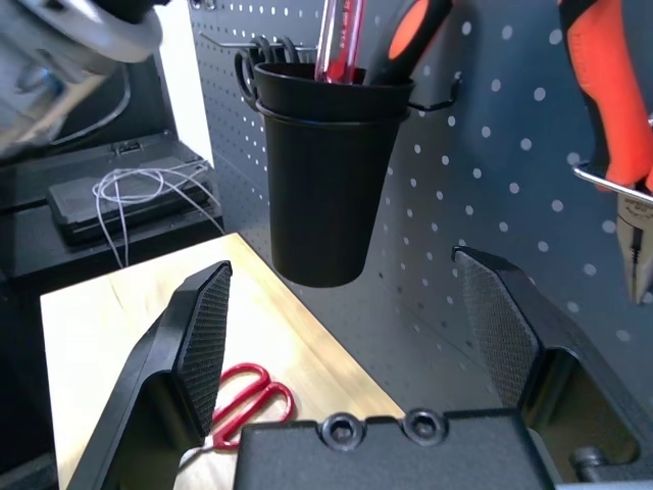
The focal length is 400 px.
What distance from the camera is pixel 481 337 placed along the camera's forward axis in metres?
0.111

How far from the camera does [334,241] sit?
208 mm

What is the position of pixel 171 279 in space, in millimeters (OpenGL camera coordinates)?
(-194, -45, -523)

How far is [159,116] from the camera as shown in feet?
3.833

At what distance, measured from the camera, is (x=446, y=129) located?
221 mm

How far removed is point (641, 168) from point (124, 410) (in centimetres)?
16.4

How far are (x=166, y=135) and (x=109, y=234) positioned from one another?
53.9 cm

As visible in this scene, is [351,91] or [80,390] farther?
[80,390]

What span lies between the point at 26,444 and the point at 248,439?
97.5 cm

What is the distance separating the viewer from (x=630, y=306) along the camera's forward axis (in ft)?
0.568

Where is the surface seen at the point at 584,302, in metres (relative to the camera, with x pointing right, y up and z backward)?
(0.126, -0.028, -0.190)

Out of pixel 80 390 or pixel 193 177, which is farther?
pixel 193 177

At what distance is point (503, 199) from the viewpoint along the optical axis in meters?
0.206

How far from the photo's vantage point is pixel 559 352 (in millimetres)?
79

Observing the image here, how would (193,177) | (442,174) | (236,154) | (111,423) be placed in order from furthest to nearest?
(193,177), (236,154), (442,174), (111,423)

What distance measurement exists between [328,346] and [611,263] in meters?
0.304

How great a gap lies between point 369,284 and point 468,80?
0.620 ft

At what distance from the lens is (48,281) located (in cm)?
66.8

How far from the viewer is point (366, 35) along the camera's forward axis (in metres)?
0.247

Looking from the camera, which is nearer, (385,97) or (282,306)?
(385,97)

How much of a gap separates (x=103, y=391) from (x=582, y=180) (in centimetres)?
42.7

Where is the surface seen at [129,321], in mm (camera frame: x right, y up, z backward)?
(-223, -89, -463)

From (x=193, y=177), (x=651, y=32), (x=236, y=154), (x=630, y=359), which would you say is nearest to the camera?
(x=651, y=32)
